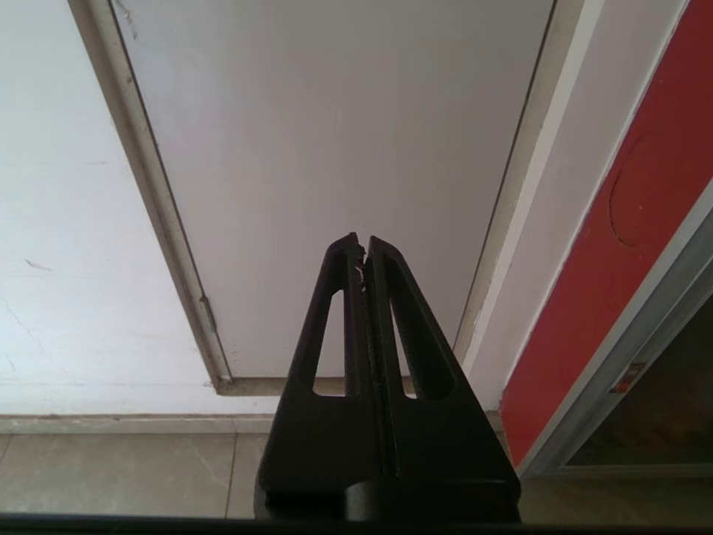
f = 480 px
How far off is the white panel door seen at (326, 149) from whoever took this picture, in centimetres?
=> Roughly 69.2 cm from the viewpoint.
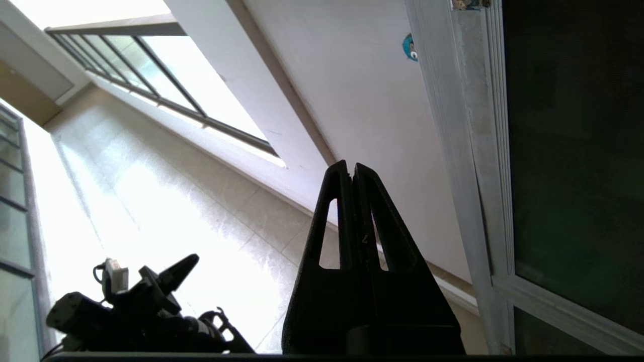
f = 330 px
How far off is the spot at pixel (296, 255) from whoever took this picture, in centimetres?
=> Roughly 182.8 cm from the viewpoint.
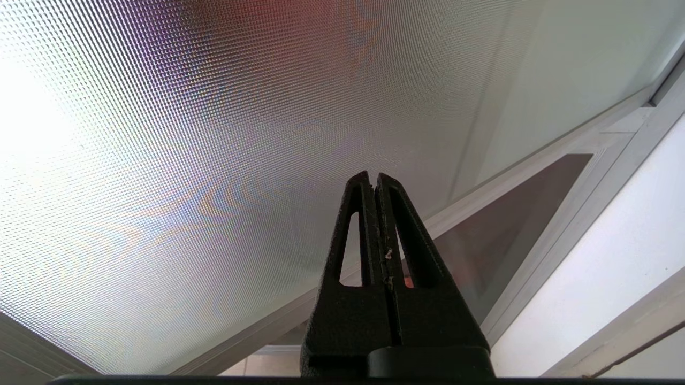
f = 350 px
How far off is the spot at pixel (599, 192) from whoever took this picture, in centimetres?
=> Roughly 50.1 cm from the viewpoint.
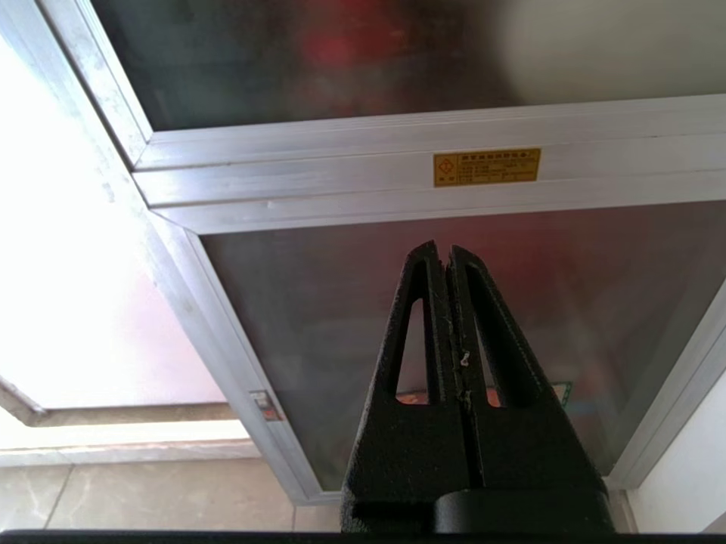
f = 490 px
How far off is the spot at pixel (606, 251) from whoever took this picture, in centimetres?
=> Roughly 47.6 cm from the viewpoint.
